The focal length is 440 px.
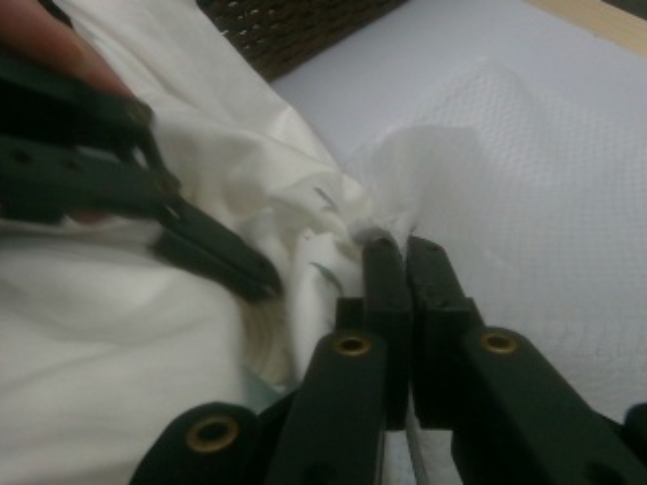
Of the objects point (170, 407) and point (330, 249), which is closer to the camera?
point (330, 249)

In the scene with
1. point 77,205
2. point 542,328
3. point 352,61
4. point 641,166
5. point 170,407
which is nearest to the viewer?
point 77,205

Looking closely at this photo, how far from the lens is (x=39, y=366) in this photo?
0.182 metres

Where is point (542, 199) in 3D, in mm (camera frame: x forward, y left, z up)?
(262, -136, 27)

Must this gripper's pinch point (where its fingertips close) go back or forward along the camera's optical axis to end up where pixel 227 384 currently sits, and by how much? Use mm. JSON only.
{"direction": "forward", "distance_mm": 68}

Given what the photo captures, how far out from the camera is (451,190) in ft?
0.884

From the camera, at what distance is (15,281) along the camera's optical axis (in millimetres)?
186

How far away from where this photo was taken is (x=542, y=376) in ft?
0.196

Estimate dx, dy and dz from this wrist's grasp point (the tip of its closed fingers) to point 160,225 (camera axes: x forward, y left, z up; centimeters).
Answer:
(4.4, 7.3, 1.2)

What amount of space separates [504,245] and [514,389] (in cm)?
20.5

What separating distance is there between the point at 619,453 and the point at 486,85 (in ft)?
1.034

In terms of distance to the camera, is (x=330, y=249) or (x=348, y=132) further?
(x=348, y=132)

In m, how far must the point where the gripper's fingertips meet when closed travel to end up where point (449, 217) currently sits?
0.162

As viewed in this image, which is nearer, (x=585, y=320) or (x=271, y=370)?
(x=271, y=370)

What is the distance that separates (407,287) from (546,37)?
1.154 feet

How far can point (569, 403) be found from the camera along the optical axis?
0.178 ft

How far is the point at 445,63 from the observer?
12.99 inches

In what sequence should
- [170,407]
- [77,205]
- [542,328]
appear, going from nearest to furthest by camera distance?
[77,205] < [170,407] < [542,328]

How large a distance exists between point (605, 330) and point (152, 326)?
0.220 metres

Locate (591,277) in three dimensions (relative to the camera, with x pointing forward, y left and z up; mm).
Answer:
(233, -150, -20)

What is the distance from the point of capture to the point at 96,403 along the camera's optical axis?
178 mm

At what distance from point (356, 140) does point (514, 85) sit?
13.0 cm

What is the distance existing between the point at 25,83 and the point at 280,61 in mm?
222

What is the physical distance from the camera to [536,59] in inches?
12.94

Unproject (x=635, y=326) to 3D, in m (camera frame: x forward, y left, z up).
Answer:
(0.217, -0.164, -0.044)

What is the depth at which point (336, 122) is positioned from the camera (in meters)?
0.301

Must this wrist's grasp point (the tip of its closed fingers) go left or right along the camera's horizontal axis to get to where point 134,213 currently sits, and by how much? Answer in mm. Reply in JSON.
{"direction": "left", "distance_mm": 75}
